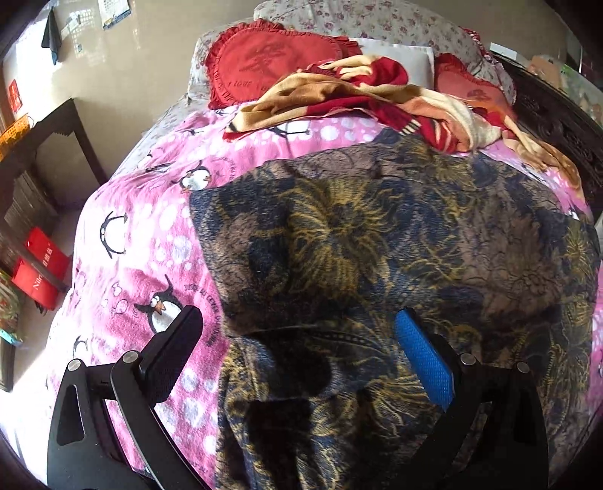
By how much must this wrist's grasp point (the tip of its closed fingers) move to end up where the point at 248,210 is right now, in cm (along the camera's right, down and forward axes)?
(-3.0, -5.7, 0.7)

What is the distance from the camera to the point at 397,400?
0.394ft

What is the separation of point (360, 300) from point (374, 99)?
0.770 feet

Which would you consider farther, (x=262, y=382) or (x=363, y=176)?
(x=363, y=176)

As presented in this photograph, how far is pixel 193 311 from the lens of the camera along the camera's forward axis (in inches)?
3.91

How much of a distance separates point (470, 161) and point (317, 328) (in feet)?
0.800

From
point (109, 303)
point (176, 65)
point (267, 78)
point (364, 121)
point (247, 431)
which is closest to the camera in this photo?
point (247, 431)

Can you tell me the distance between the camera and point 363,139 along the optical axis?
0.718 feet

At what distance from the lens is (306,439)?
10.6 cm

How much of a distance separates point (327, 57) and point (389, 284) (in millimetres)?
585

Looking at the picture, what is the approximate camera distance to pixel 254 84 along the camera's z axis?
1.544ft

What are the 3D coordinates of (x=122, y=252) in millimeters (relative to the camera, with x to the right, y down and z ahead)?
(-182, 6, 190)

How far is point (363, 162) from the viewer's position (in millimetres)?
165

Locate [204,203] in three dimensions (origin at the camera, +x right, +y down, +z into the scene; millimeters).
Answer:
(-58, -27, 135)

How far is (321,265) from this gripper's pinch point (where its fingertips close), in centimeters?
3.0

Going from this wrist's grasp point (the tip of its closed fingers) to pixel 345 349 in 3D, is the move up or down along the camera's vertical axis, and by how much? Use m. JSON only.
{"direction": "down", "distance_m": 0.029}

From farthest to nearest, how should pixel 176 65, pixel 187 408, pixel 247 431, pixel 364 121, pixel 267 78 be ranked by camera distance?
pixel 176 65 > pixel 267 78 > pixel 364 121 > pixel 187 408 > pixel 247 431

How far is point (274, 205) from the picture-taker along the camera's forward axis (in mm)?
142

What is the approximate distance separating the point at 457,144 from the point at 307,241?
9.71 inches

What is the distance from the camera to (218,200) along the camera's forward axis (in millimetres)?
136

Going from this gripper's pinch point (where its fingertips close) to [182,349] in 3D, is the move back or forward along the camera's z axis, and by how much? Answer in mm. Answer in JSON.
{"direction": "back", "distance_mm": 47}

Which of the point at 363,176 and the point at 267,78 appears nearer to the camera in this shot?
the point at 363,176

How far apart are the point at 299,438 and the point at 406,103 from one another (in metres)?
0.369

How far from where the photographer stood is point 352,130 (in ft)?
0.735

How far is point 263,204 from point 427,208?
0.395ft

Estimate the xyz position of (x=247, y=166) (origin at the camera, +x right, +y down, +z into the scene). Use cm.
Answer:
(-4.9, -7.6, 20.8)

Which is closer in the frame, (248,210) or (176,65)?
(248,210)
